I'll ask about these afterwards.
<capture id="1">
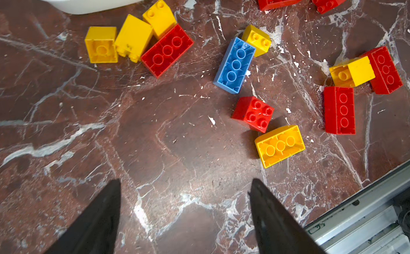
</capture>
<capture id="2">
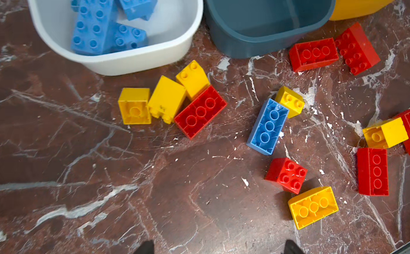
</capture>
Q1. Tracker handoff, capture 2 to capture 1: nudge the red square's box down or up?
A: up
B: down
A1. A

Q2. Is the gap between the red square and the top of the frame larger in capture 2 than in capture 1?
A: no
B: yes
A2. B

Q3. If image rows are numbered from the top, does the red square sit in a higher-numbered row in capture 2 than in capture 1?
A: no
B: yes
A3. B

